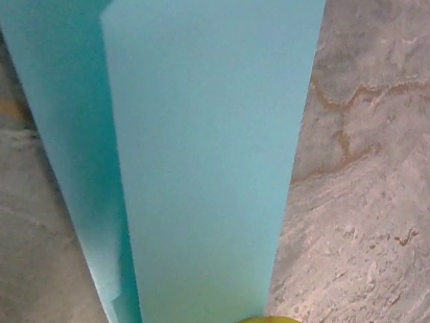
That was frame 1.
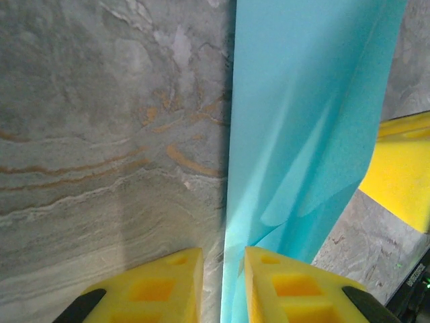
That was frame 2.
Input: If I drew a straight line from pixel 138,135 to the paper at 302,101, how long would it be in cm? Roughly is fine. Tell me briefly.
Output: Roughly 7 cm in a straight line.
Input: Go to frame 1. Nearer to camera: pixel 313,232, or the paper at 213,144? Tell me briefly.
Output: Closer: the paper at 213,144
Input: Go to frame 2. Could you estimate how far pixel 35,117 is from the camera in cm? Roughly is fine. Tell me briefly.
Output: 5 cm.
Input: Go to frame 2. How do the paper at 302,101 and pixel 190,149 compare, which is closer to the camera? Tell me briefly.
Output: Looks like pixel 190,149.
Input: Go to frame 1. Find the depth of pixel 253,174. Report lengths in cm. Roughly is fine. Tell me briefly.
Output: Pixel 253,174 sits about 8 cm away.
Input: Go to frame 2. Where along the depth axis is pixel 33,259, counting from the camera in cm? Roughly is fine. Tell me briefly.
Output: Roughly 6 cm from the viewpoint.
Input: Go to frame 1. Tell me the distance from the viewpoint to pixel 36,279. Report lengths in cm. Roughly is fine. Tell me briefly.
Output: Its depth is about 6 cm.
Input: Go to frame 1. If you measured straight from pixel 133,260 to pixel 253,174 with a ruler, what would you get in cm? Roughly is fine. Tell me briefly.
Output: Around 3 cm.
